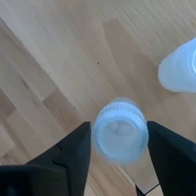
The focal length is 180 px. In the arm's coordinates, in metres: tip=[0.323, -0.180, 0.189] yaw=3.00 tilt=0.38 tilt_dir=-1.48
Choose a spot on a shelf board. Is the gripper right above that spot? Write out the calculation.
Shelf board: at (52, 70)
Spot straight below the gripper: (121, 128)
Offset right in the image ≈ -0.063 m
Offset up in the image ≈ 0.043 m
Image right, in the arm's axes = (cos(yaw), sin(yaw)) = (cos(3.00), sin(3.00)) = (-0.990, 0.141)
Image up, in the arm's axes = (-sin(yaw), cos(yaw)) = (-0.141, -0.990)
Move = offset right × image right + offset up × image up = -0.063 × (-0.990, 0.141) + 0.043 × (-0.141, -0.990) = (0.056, -0.051) m
Goal = tip + move = (0.323, -0.180) + (0.056, -0.051) = (0.379, -0.231) m
Length of the move = √(0.056² + (-0.051)²) = 0.076 m
Lined up (within 0.02 m)? 0.076 ≥ 0.02, so no
